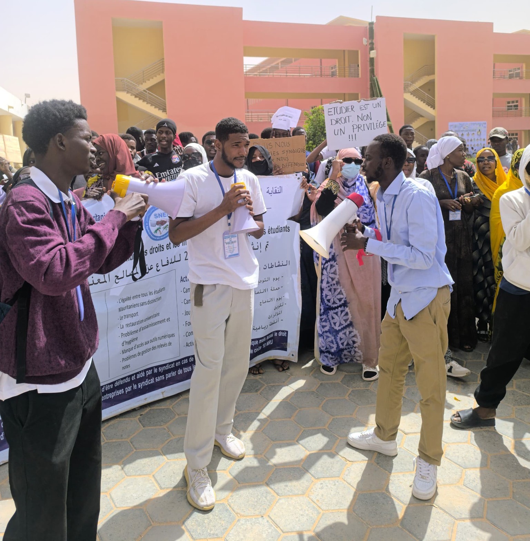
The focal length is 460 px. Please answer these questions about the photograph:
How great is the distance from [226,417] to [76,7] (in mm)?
24750

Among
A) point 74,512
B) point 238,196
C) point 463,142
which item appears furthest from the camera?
point 463,142

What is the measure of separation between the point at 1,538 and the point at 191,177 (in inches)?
81.9

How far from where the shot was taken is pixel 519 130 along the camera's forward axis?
29422 mm

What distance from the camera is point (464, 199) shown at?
422cm

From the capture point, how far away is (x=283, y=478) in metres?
2.69

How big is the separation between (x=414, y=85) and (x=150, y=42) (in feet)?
51.4

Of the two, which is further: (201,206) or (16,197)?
(201,206)

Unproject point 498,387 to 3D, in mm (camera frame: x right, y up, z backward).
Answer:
(1575, -790, -3096)

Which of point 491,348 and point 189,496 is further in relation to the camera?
point 491,348

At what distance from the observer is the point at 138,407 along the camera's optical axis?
3494 mm

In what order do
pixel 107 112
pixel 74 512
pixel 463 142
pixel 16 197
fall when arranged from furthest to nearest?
pixel 107 112
pixel 463 142
pixel 74 512
pixel 16 197

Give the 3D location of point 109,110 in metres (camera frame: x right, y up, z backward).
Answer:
(-7.66, 7.88, -22.59)

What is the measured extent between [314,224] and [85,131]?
8.81 feet

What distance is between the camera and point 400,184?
244cm

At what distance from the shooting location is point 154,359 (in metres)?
3.54

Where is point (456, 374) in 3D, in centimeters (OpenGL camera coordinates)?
(163, -89, -391)

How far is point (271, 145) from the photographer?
13.2 feet

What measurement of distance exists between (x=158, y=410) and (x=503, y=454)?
2.39 metres

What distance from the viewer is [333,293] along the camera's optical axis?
405 cm

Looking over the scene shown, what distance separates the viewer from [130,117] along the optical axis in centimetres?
2441

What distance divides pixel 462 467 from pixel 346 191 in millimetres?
2238

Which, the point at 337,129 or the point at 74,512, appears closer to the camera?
the point at 74,512
